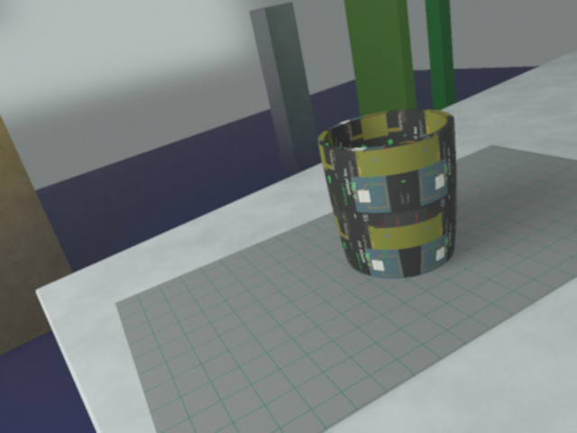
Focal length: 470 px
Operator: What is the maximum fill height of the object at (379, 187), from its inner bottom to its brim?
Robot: 9.5cm.
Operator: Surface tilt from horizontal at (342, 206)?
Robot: 87 degrees.
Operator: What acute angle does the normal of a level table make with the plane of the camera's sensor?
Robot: 24 degrees.
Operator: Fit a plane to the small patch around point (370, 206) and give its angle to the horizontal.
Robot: 88 degrees.
